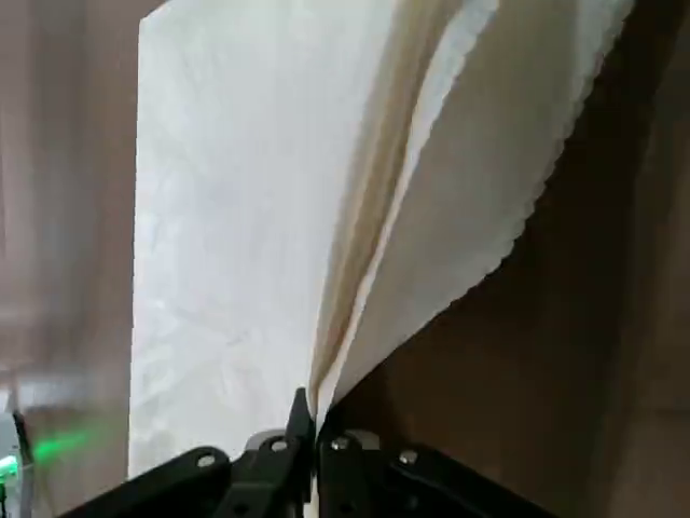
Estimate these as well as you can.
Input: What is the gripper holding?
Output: It is pinching a folded, thin, off-white sheet that looks like a paper bag or cloth.
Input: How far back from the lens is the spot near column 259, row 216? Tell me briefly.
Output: That's 25.6 centimetres.
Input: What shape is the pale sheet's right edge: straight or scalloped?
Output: Scalloped
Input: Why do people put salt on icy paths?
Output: To melt the ice
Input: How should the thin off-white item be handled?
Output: Gently, without pulling hard
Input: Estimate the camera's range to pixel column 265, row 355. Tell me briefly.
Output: Approximately 26.1 centimetres.
